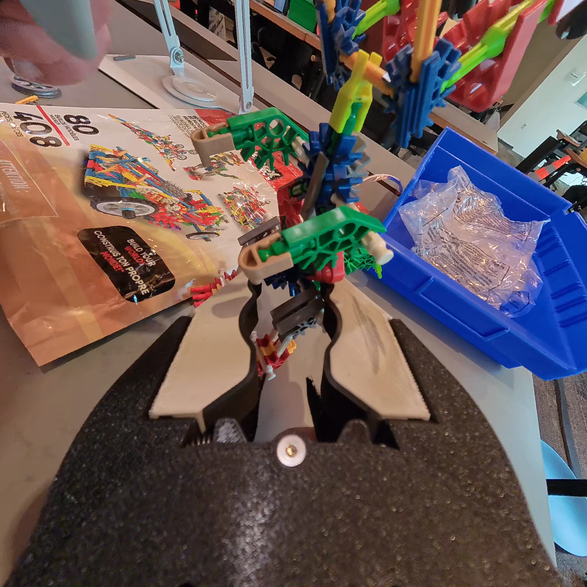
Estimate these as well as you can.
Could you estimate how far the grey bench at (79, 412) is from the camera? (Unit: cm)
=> 12.7 centimetres.
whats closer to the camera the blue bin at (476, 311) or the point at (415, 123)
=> The point at (415, 123).
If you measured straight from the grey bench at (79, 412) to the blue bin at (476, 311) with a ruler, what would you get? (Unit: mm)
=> 290 millimetres.
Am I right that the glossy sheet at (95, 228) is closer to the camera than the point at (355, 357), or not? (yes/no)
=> No.
